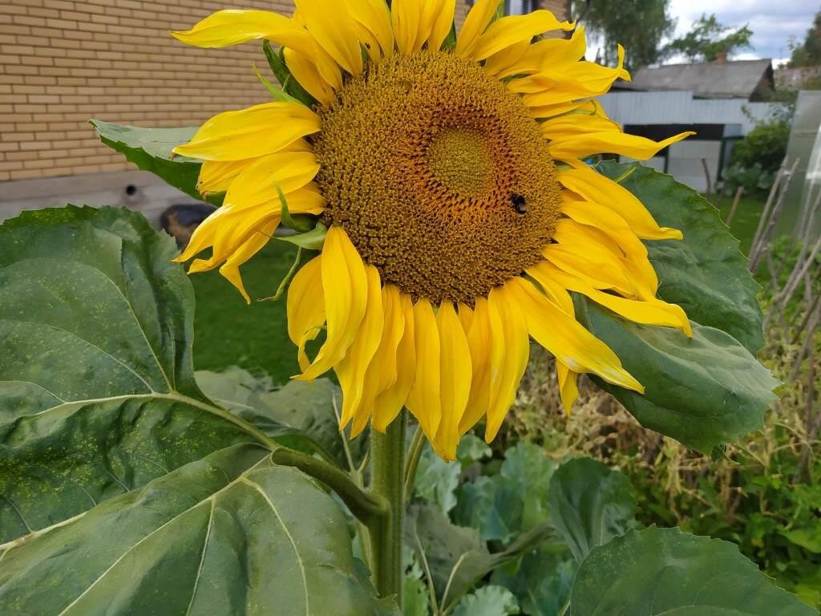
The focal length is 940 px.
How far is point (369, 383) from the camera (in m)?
0.619
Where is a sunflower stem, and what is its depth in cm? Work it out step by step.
Position in the image: (395, 504)
Edge pixels: (386, 596), (403, 411)
Size in the image = √((403 - 386)² + (596 - 411)²) = 186 px
Physical size ≈ 13.9 cm
Distance = focal length × physical size / size in the image = 940 × 13.9 / 186 = 70.2 cm
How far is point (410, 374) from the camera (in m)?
0.632
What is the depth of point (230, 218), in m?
0.614
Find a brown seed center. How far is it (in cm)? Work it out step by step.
Position in the image: (438, 176)
Edge pixels: (356, 78), (519, 273)
Size in the image = √((519 - 356)² + (273 - 78)²) = 254 px
Physical size ≈ 17.6 cm
Distance = focal length × physical size / size in the image = 940 × 17.6 / 254 = 65.1 cm
